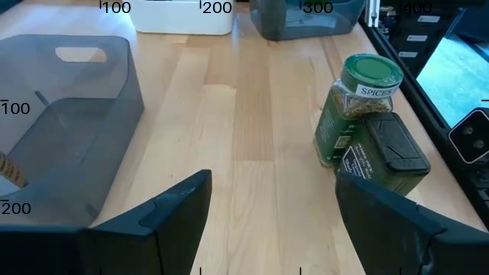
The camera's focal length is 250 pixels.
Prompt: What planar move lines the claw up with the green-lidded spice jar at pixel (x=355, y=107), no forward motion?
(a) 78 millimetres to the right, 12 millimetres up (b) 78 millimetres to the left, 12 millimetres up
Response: a

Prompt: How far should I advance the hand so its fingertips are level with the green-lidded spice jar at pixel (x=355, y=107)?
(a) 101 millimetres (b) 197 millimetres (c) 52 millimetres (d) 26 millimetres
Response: a

